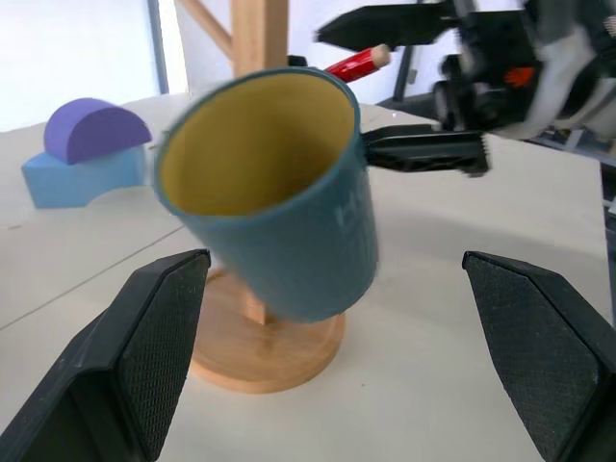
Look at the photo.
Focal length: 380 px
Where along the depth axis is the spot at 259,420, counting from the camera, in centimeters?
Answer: 23.0 cm
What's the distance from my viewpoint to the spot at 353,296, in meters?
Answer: 0.184 m
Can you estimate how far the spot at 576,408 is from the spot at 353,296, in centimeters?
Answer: 12.5 cm
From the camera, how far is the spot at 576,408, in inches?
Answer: 2.4 in
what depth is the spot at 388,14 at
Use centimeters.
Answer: 22.8 cm
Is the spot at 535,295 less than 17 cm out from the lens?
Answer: yes
